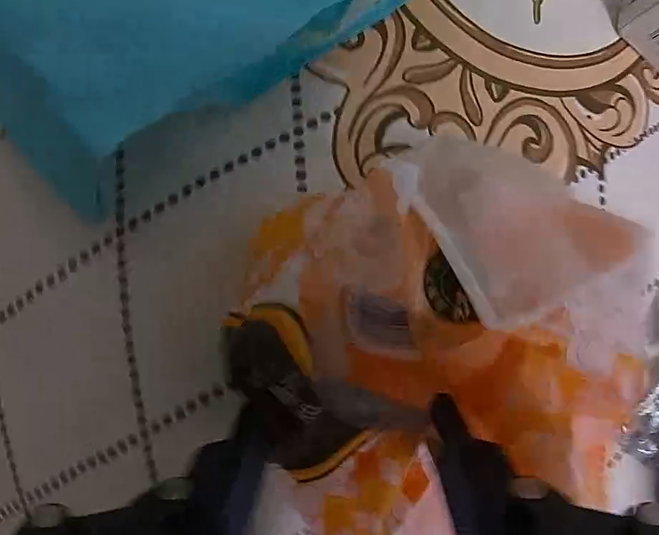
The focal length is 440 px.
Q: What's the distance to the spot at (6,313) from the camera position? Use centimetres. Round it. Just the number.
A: 13
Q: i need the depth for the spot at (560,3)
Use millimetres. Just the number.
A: 163
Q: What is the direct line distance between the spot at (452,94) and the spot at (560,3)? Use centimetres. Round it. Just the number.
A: 9
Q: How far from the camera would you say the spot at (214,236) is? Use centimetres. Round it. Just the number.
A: 14
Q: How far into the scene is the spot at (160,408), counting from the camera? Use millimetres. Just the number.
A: 136
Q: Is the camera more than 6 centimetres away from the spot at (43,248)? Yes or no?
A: yes
